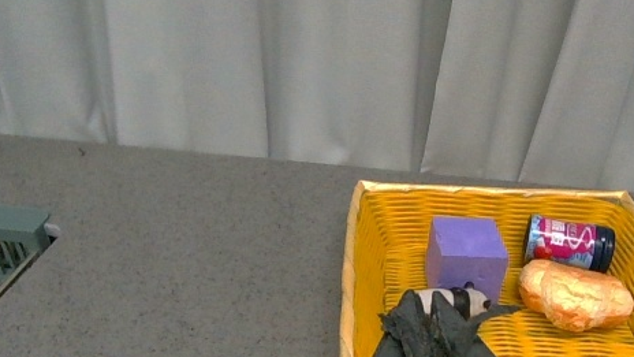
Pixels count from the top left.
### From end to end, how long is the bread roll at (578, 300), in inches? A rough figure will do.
Approximately 4 in.

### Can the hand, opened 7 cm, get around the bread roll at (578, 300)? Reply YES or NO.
YES

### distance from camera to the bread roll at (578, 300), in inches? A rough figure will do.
The depth is 17 in.

